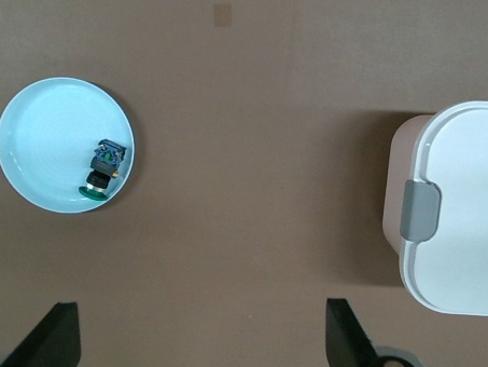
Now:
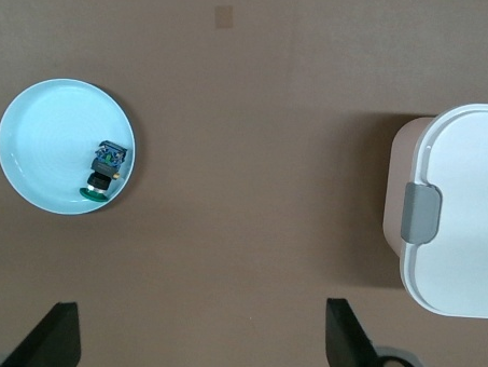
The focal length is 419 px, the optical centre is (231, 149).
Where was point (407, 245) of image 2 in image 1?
[407, 243]
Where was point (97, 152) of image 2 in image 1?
[96, 151]
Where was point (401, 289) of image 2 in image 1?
[400, 288]
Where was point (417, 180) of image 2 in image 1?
[416, 178]
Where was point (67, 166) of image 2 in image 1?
[66, 165]
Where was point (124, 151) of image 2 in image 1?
[123, 150]
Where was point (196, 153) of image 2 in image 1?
[195, 152]
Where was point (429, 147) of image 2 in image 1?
[428, 144]
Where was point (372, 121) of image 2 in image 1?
[371, 119]
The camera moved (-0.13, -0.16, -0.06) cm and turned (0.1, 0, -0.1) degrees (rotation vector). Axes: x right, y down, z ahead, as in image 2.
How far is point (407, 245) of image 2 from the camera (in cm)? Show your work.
Match in image 1: (407, 243)
Lens distortion: small
Without the rotation = (407, 243) rotated by (-0.1, 0, 0.1) degrees = (407, 244)
Parallax in y = 244 − 245 = -1 px, too small to triangulate
Depth by eye ≈ 45.5 cm
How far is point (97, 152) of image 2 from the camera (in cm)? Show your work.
Match in image 1: (96, 151)
Lens distortion: small
Without the rotation = (96, 151) rotated by (-0.1, 0, 0.1) degrees = (96, 151)
Parallax in x = 96 − 97 = -1 px, too small to triangulate
Depth by eye ≈ 55.4 cm
